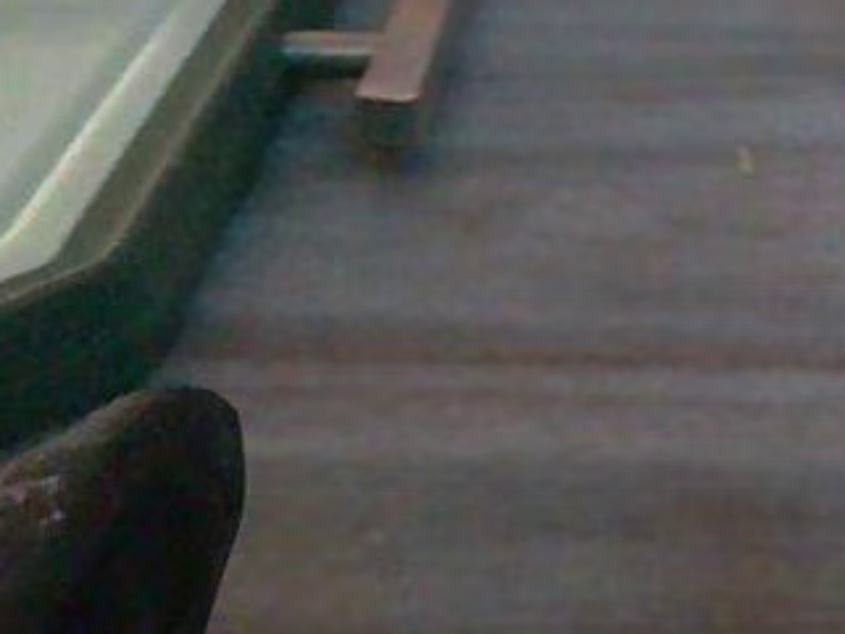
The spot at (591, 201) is 0 mm above the table.
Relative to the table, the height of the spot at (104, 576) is 56 mm.
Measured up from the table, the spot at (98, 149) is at 20 mm.
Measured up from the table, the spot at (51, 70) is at 19 mm.
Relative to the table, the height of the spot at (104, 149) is 20 mm.
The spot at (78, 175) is 20 mm above the table.
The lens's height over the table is 115 mm.
